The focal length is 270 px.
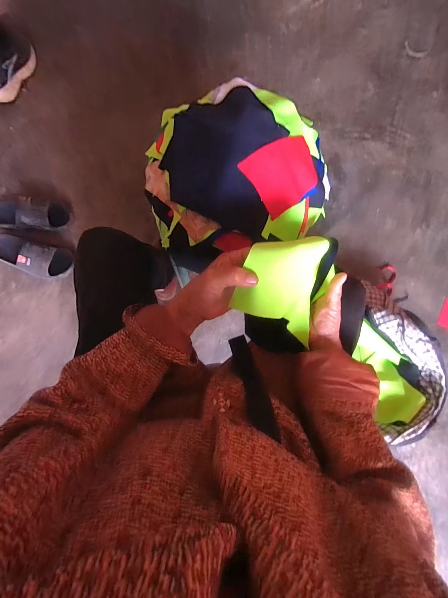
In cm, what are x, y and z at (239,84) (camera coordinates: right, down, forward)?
(2.9, -35.9, 45.2)

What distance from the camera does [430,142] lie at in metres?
0.94

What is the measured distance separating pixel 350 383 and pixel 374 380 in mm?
60

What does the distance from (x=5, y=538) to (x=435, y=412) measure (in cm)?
79.8

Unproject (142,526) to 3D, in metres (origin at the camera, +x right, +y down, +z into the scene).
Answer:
(-0.049, 0.140, 0.165)

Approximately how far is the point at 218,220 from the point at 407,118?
1.04 metres

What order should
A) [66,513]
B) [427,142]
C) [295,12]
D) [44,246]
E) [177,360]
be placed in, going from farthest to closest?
1. [295,12]
2. [427,142]
3. [44,246]
4. [177,360]
5. [66,513]

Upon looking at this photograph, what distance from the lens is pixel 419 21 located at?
3.245 feet

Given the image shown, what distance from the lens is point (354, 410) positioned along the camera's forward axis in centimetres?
34.7

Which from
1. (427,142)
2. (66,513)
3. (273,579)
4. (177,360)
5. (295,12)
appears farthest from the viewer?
(295,12)

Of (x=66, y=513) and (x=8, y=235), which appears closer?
(x=66, y=513)

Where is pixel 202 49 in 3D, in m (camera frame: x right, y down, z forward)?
(-0.079, -0.951, 1.040)

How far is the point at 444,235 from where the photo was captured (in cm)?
87.4

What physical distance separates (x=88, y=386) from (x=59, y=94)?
1157 mm

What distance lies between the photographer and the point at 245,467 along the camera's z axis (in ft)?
0.75

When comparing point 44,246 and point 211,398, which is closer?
point 211,398

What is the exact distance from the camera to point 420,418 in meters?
0.60

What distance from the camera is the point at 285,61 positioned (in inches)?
39.45

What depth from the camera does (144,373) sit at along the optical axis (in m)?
0.33

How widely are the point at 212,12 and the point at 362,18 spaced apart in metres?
0.59

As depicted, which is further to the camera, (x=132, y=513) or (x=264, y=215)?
(x=264, y=215)

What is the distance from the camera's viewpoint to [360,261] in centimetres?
89.4

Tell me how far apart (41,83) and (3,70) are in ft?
0.33
